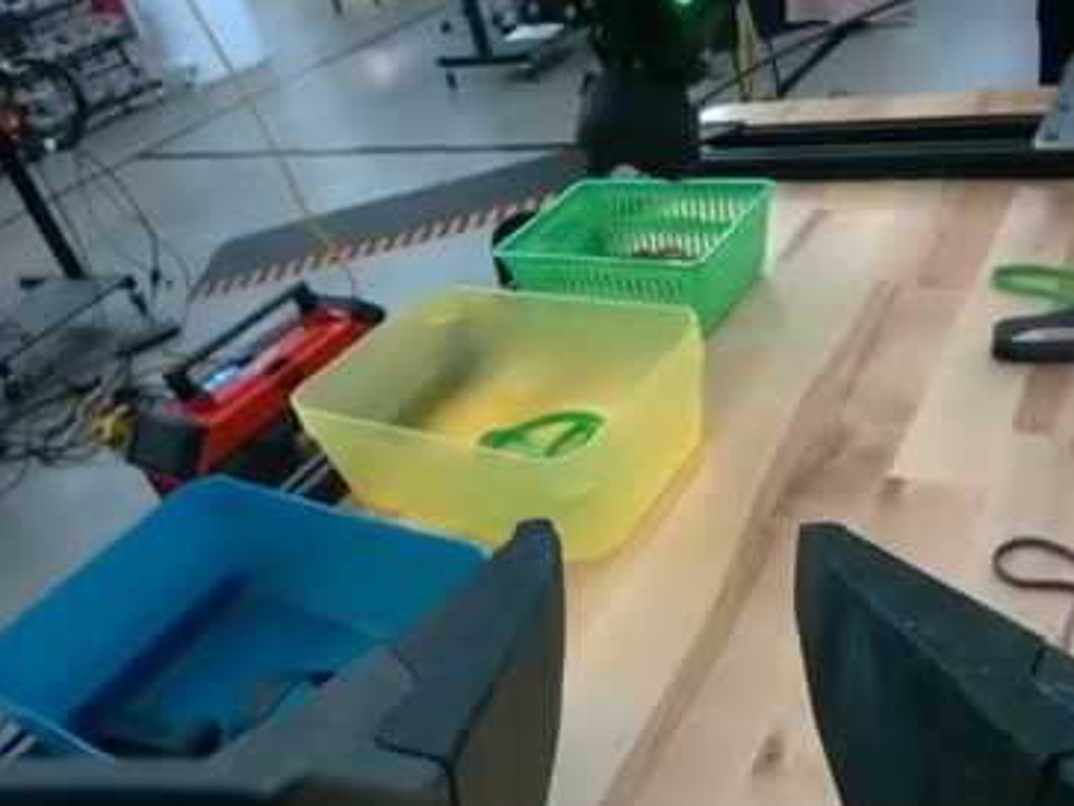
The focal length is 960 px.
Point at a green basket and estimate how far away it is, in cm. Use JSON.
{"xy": [635, 222], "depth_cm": 66.8}
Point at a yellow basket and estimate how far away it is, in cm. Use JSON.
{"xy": [491, 358], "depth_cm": 56.7}
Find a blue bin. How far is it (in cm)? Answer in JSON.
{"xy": [255, 583], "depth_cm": 45.9}
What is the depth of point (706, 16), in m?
0.475
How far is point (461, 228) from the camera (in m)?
3.157
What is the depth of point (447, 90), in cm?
472.9
